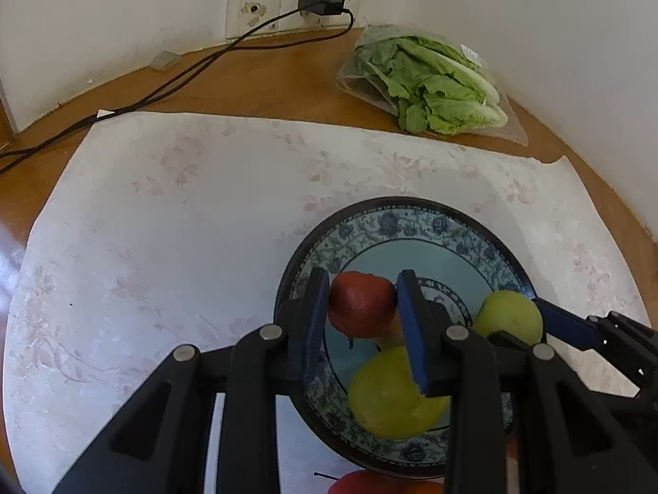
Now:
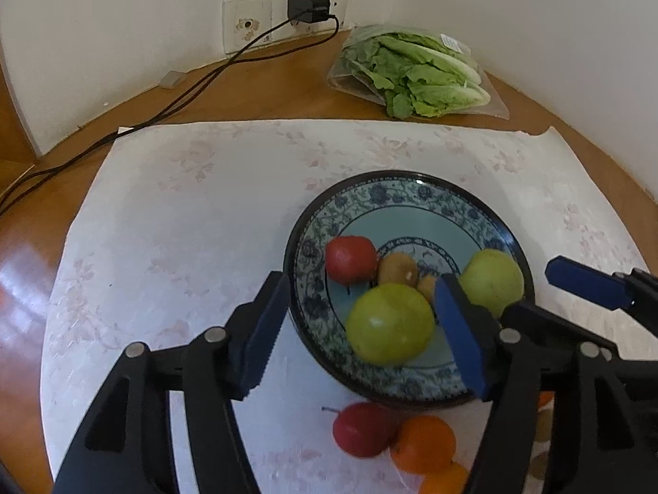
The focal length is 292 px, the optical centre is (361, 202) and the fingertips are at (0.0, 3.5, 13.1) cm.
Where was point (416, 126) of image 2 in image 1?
[429, 143]
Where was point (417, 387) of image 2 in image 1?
[421, 451]
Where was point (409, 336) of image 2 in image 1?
[422, 408]
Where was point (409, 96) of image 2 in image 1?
[424, 108]
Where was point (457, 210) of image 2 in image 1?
[472, 248]
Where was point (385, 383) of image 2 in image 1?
[386, 449]
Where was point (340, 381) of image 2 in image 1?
[336, 451]
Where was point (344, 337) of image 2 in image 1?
[343, 398]
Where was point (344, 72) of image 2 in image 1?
[356, 74]
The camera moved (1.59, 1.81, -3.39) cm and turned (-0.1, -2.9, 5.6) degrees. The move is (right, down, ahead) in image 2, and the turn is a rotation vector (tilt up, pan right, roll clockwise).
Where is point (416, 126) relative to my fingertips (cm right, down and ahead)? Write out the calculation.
In image 1: (429, 143)
Lens distortion: small
Corrected for the turn = (429, 143) rotated by (0.1, 2.9, -5.6) degrees = (439, 135)
Parallax in x = 439 - 416 = 23 px
Pixels from centre = 439 - 361 = 78 px
Depth = (focal length * move right - pixels from centre * move ahead) / parallax = (292 * 1.59 - 78 * (-3.39)) / 23 = (464.28 - (-264.42)) / 23 = 728.7 / 23 = 31.7 cm
Right of the camera ~ 6.2 cm
Down from the camera ~ -8.6 cm
Offset = (right, down, depth) - fingertips = (6.2, -8.6, 31.7) - (0.0, 3.5, 13.1) = (6.2, -12.1, 18.6) cm
Is that point where the fingertips would close? no
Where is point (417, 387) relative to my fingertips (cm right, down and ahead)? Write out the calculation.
In image 1: (421, 451)
Lens distortion: too large to triangulate
Depth by eye ~ 13.7 cm
Right of the camera ~ 3.1 cm
Down from the camera ~ 10.3 cm
Offset = (right, down, depth) - fingertips = (3.1, 10.3, 13.7) - (0.0, 3.5, 13.1) = (3.1, 6.8, 0.6) cm
Is that point where the fingertips would close? no
